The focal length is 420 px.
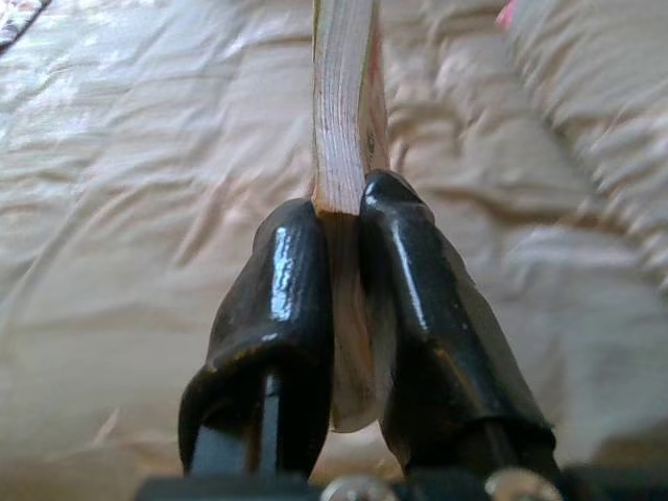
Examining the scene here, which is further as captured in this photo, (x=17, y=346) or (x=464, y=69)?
(x=464, y=69)

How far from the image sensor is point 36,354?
319 millimetres

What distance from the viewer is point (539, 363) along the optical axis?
27.4cm

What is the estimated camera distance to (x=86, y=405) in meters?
0.29

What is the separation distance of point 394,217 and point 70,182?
1.580ft

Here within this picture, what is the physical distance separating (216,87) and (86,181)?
210 millimetres

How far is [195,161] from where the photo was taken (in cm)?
45.1

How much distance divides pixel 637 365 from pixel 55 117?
66.6 cm

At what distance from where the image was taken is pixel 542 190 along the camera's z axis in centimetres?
36.7

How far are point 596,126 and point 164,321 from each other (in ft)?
1.27

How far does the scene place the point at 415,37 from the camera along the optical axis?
58.6 cm

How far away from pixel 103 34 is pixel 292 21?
318 mm

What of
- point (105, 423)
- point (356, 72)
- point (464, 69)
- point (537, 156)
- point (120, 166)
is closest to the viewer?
point (356, 72)

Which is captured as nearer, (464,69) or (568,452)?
(568,452)

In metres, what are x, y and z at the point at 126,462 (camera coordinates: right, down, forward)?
(-0.132, 0.140, 0.271)

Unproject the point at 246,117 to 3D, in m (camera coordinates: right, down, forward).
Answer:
(-0.100, -0.157, 0.500)

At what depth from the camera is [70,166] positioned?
0.47m

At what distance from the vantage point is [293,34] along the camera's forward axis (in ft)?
2.05

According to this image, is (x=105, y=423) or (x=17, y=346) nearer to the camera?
(x=105, y=423)

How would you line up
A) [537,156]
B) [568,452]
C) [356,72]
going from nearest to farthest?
[356,72] < [568,452] < [537,156]

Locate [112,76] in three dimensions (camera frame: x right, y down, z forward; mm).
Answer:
(-314, -247, 599)

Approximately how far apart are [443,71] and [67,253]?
47.6 cm

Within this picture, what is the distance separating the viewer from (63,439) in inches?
11.01
